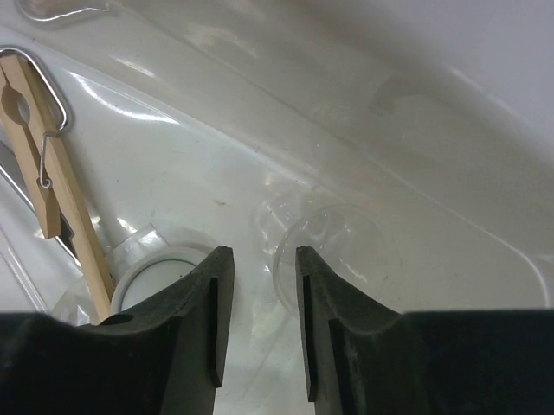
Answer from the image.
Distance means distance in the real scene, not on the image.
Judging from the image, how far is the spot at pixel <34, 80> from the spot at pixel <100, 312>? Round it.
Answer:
5 inches.
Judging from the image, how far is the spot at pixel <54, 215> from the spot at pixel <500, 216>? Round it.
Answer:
11 inches.
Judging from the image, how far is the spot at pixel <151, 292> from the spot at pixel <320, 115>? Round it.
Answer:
6 inches.
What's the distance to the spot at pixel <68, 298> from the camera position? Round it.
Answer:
8 inches.
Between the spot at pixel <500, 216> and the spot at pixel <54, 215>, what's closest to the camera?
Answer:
The spot at pixel <54, 215>.
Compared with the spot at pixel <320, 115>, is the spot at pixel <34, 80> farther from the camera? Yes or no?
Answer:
No.
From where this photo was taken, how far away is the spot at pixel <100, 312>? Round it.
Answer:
7 inches.
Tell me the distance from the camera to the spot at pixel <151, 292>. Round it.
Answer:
7 inches.
